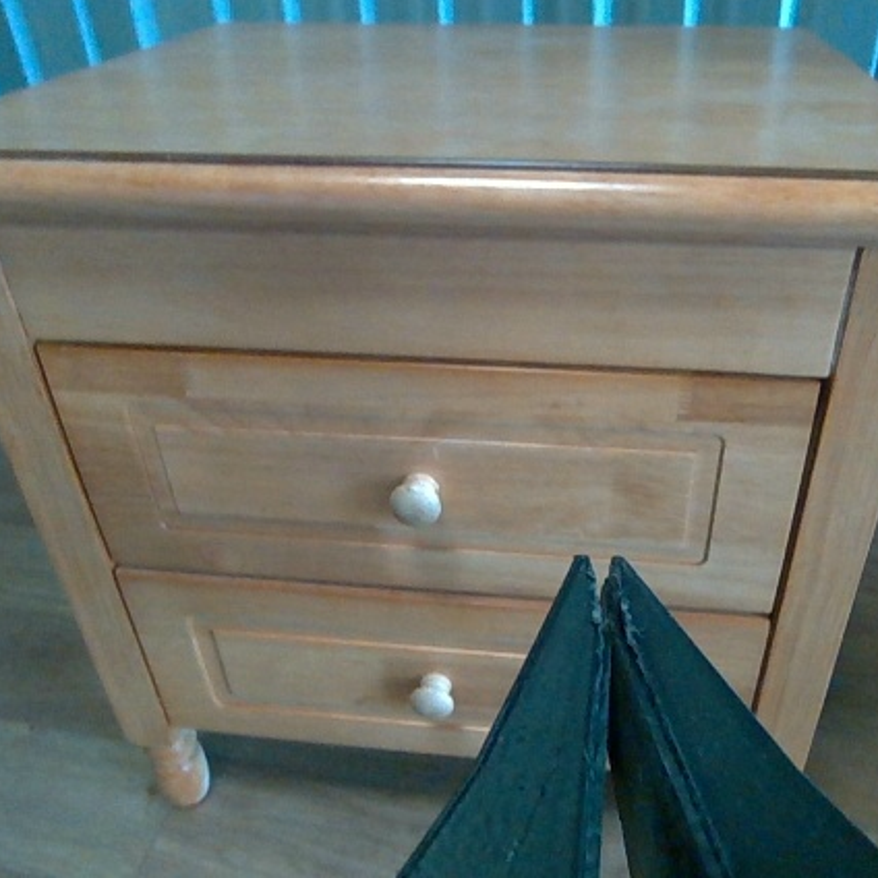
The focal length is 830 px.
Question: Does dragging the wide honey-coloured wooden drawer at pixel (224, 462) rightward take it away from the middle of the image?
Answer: no

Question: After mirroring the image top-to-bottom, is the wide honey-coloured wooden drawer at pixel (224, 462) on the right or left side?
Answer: left

